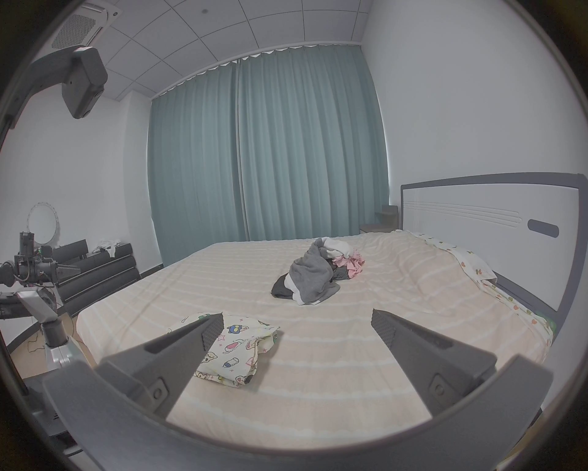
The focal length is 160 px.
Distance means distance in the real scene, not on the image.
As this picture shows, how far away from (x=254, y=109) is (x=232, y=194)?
41.99 inches

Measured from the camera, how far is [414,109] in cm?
85.6

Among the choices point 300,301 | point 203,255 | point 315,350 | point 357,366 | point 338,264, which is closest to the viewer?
point 357,366

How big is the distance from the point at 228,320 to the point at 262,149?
1.739 metres

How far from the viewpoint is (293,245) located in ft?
4.373

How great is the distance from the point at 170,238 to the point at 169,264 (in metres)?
0.471

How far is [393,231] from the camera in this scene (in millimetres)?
1311

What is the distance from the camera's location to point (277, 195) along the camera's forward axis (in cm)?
174.0

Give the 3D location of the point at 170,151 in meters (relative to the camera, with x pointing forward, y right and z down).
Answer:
(1.748, -1.772, -1.208)

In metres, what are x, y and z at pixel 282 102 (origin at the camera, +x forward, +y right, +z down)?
(1.503, -0.138, -1.539)

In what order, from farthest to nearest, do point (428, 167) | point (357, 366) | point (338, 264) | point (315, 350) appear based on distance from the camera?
point (428, 167) → point (338, 264) → point (315, 350) → point (357, 366)

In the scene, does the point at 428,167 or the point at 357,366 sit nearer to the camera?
the point at 357,366

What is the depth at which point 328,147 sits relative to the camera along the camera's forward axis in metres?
1.575

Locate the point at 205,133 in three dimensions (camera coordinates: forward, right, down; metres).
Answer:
(1.658, -1.133, -1.304)

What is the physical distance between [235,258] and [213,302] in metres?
0.566

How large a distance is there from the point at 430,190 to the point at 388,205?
69.2 centimetres

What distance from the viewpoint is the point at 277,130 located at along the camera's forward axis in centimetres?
158.2

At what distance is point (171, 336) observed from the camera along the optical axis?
5.0 cm

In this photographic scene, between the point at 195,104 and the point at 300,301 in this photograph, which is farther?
the point at 195,104

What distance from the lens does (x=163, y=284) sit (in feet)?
2.380

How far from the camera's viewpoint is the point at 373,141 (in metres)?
1.523

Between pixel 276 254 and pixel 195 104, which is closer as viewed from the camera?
pixel 276 254

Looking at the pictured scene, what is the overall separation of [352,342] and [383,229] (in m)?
1.414
